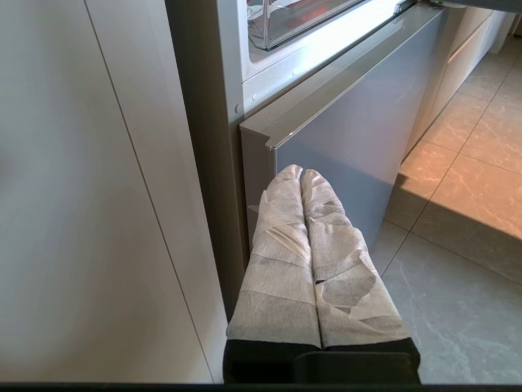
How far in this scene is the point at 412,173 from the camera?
150.6 cm

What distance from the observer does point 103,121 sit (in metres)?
0.286

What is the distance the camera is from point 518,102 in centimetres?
187.2

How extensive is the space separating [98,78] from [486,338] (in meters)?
1.176

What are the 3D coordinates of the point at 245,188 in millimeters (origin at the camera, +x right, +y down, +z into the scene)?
(-22, -9, 446)

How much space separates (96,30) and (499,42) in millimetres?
2770

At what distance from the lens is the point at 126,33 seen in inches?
10.51

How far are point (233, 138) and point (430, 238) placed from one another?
1.091 meters

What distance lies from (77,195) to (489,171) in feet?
5.433

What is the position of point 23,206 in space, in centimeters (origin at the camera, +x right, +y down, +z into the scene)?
(-17.6, 0.8, 26.6)

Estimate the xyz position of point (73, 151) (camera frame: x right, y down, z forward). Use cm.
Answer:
(-14.5, -3.5, 27.8)

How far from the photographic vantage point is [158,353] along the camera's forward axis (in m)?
0.531

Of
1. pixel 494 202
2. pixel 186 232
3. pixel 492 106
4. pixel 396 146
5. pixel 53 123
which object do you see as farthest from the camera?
pixel 492 106

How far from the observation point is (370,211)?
907 millimetres

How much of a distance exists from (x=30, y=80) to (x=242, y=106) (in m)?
0.206

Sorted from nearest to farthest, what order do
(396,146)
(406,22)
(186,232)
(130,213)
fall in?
(130,213)
(186,232)
(406,22)
(396,146)

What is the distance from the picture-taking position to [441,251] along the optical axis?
1.222 meters

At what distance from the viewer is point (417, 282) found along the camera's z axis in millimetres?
1138

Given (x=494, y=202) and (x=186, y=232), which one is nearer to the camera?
(x=186, y=232)

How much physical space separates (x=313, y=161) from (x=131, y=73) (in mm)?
244

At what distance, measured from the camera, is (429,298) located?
3.600 ft

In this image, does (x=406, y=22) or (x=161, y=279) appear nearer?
(x=161, y=279)

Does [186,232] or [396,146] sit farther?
[396,146]
